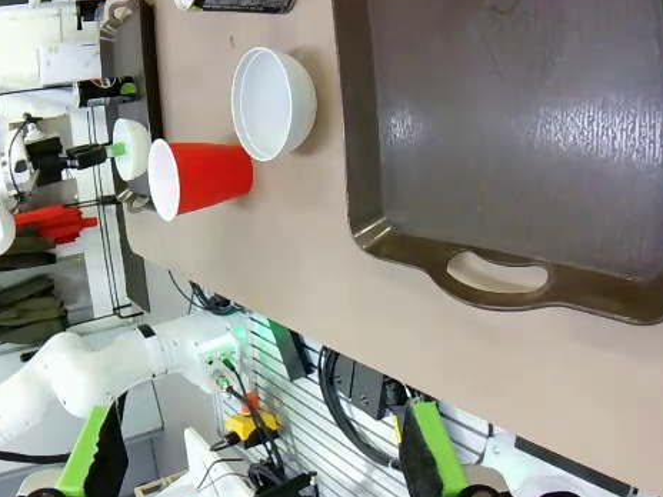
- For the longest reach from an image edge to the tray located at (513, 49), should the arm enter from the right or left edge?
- left
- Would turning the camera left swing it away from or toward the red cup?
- toward
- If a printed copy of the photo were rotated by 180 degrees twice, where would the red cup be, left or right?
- left
